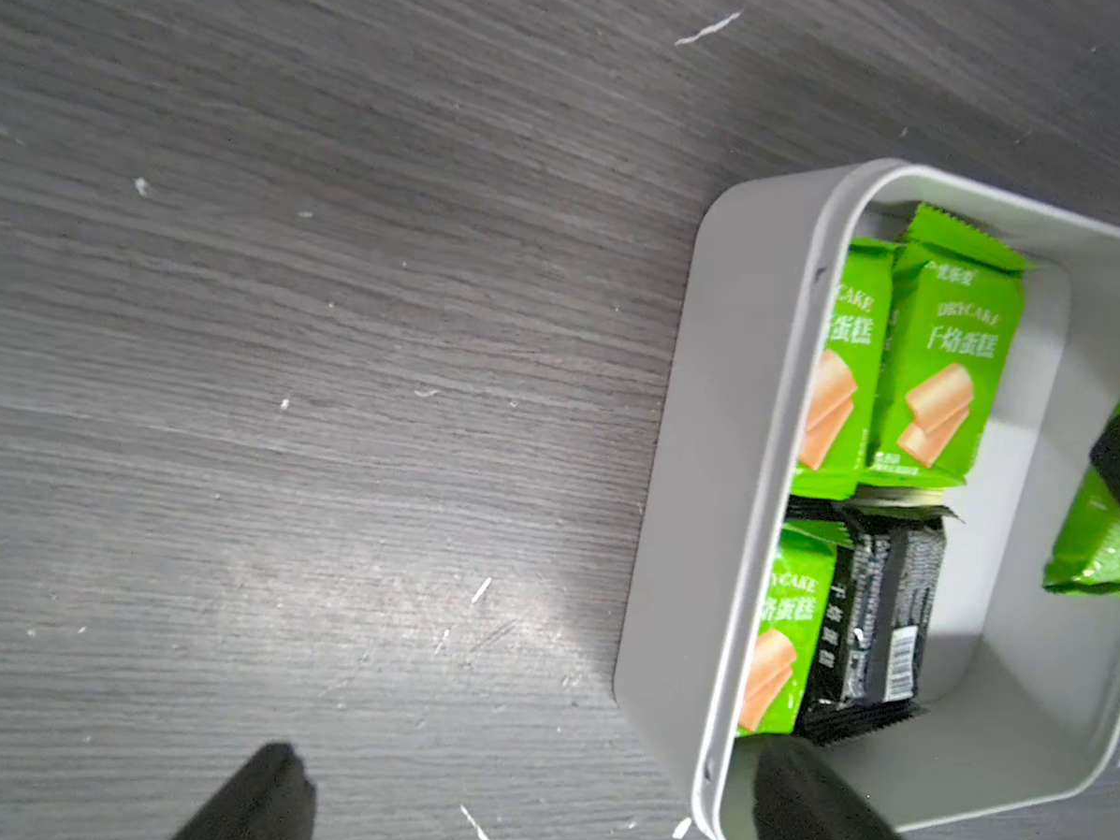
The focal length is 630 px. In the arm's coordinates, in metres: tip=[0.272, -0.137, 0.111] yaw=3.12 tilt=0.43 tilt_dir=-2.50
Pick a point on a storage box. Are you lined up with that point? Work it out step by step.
Storage box: pixel (1031, 658)
Spot straight below the gripper: (396, 543)
Offset right in the picture: about 0.253 m
Offset up in the picture: about -0.072 m
Picture right, in the arm's axes = (cos(yaw), sin(yaw)) = (cos(3.12), sin(3.12)) = (-1.000, 0.022)
Picture up, in the arm's axes = (-sin(yaw), cos(yaw)) = (-0.022, -1.000)
Move = offset right * picture right + offset up * picture up = 0.253 * (-1.000, 0.022) + (-0.072) * (-0.022, -1.000) = (-0.251, 0.078) m
New position = tip + move = (0.272, -0.137) + (-0.251, 0.078) = (0.021, -0.059) m
Length of the move = sqrt((-0.251)^2 + 0.078^2) = 0.263 m
Lined up (within 0.02 m)? 0.263 >= 0.02, so no
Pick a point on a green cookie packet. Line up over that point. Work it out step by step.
Green cookie packet: pixel (844, 382)
Spot straight below the gripper: (396, 543)
Offset right in the picture: about 0.127 m
Offset up in the picture: about 0.044 m
Picture right, in the arm's axes = (cos(yaw), sin(yaw)) = (cos(3.12), sin(3.12)) = (-1.000, 0.022)
Picture up, in the arm's axes = (-sin(yaw), cos(yaw)) = (-0.022, -1.000)
Move = offset right * picture right + offset up * picture up = 0.127 * (-1.000, 0.022) + 0.044 * (-0.022, -1.000) = (-0.128, -0.041) m
New position = tip + move = (0.272, -0.137) + (-0.128, -0.041) = (0.144, -0.178) m
Length of the move = sqrt((-0.128)^2 + (-0.041)^2) = 0.134 m
Lined up before the move (within 0.02 m)? 0.134 >= 0.02, so no
